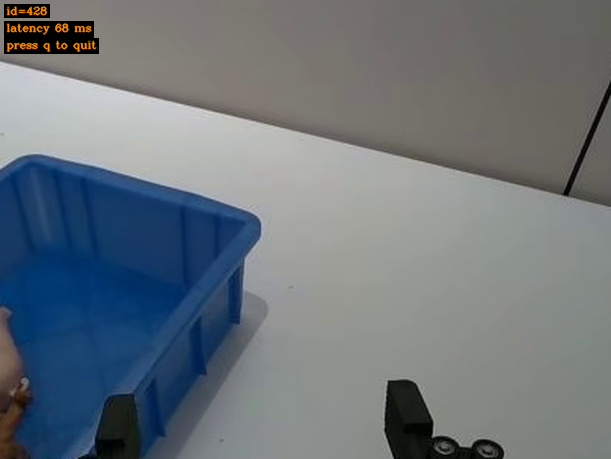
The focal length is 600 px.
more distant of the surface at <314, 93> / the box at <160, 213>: surface at <314, 93>
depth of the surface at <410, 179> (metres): 0.540
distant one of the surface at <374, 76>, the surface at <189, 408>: surface at <374, 76>
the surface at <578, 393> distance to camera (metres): 0.361
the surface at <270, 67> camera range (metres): 0.580
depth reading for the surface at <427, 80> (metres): 0.537
